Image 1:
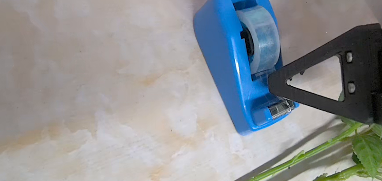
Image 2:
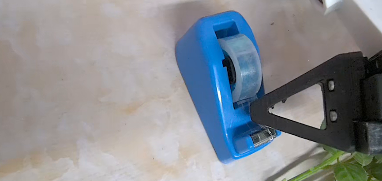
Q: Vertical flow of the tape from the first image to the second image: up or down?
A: down
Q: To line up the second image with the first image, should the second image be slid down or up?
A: up
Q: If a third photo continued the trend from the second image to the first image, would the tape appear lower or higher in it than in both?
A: higher
